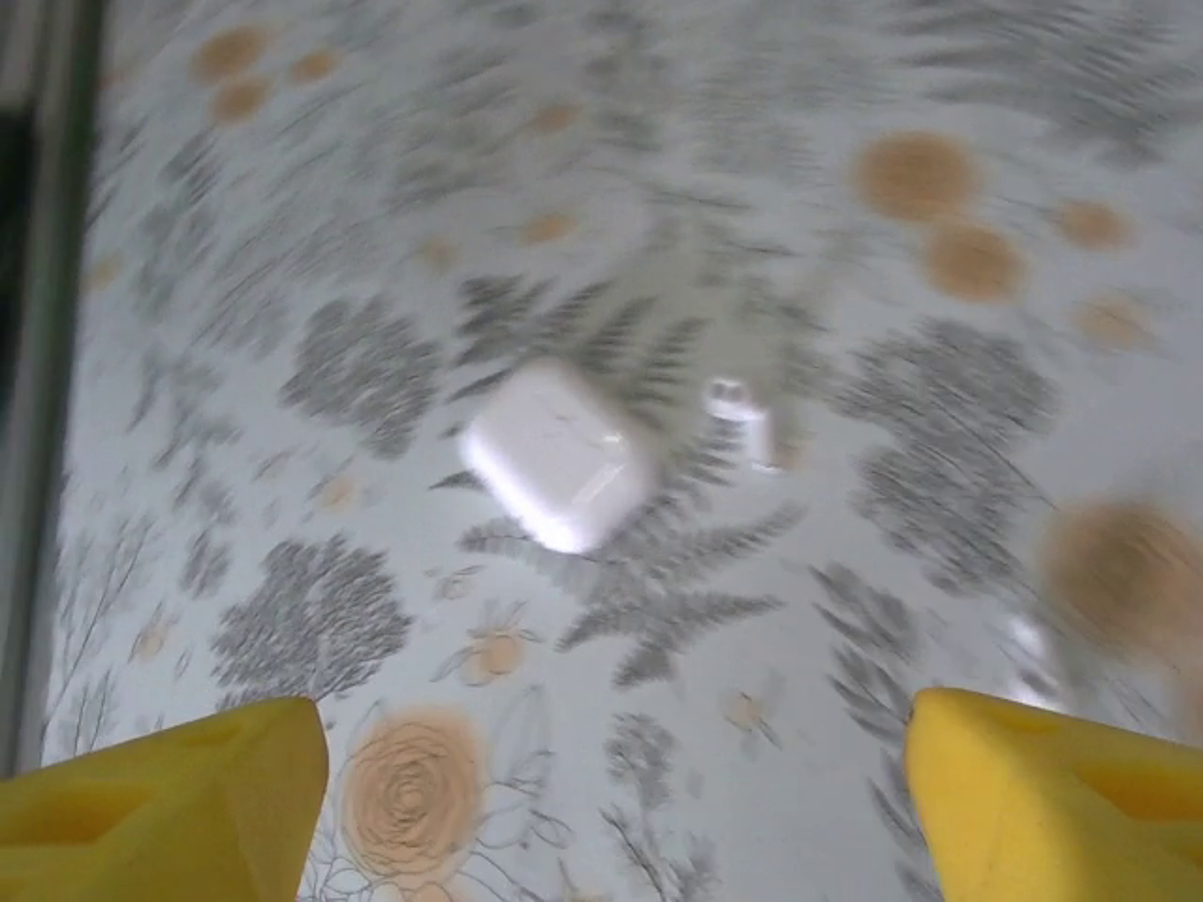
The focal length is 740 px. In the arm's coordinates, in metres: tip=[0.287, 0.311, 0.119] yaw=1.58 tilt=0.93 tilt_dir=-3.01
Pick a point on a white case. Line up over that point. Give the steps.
White case: at (557, 451)
Going straight down, the gripper lands at: (678, 779)
Error right in the picture ≈ -0.027 m
Error up in the picture ≈ 0.084 m
Picture right, in the arm's axes = (cos(yaw), sin(yaw)) = (cos(1.58), sin(1.58)) = (-0.009, 1.000)
Picture up, in the arm's axes = (-sin(yaw), cos(yaw)) = (-1.000, -0.009)
Move = error right × picture right + error up × picture up = -0.027 × (-0.009, 1.000) + 0.084 × (-1.000, -0.009) = (-0.084, -0.028) m
Goal = tip + move = (0.287, 0.311) + (-0.084, -0.028) = (0.203, 0.283) m
Length of the move = √((-0.084)² + (-0.028)²) = 0.089 m
Lined up already (within 0.02 m)? 0.089 ≥ 0.02, so no
